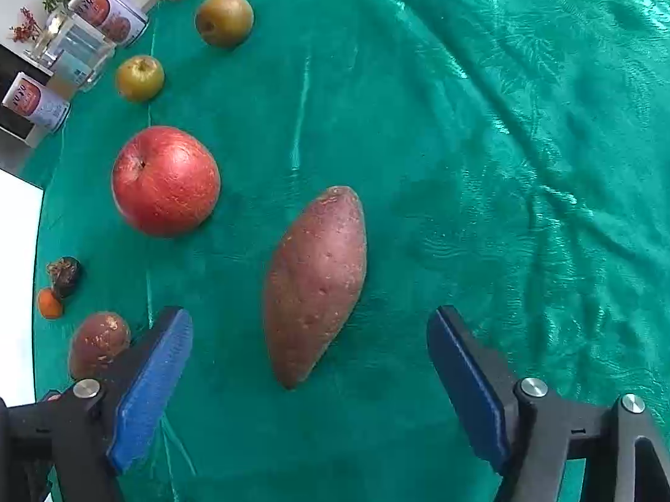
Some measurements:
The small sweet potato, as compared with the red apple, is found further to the right in the image.
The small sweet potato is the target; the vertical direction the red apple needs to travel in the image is down.
